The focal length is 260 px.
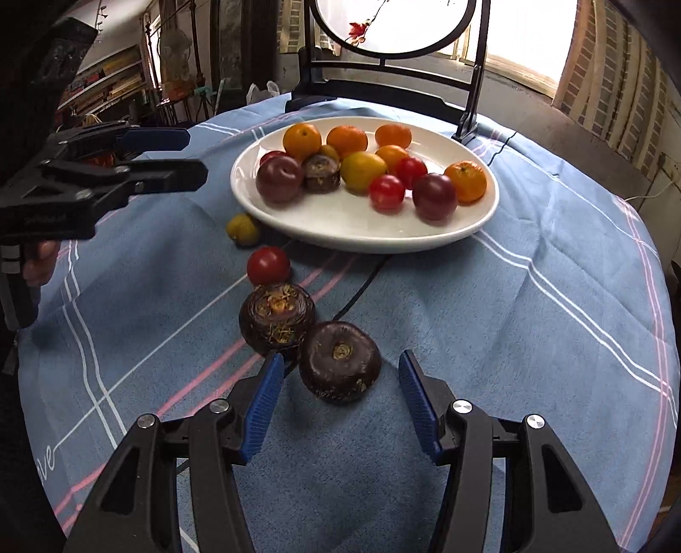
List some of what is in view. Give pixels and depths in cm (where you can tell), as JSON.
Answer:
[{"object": "cloth", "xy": [511, 340], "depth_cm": 14.5}, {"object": "plate", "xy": [341, 230]}]

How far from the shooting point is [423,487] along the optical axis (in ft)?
0.310

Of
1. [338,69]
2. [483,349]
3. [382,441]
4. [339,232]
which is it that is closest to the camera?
[382,441]

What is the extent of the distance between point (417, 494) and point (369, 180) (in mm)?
223

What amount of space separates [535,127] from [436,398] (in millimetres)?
1114

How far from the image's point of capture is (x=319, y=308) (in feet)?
0.535

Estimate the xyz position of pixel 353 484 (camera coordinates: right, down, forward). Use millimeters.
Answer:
(5, 92, 99)

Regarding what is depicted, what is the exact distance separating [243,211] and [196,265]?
0.224ft

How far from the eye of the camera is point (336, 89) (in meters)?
0.414

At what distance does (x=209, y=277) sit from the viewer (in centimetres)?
17.6

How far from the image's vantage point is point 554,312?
0.517ft

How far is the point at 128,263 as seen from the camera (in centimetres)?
18.2

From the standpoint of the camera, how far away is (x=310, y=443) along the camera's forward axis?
0.112 metres

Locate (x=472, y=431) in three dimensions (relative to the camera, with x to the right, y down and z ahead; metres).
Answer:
(0.039, 0.042, 0.063)

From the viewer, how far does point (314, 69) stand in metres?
0.407

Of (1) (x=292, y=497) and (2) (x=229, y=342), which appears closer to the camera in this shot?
(1) (x=292, y=497)

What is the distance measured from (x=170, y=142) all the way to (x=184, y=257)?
9.5 centimetres
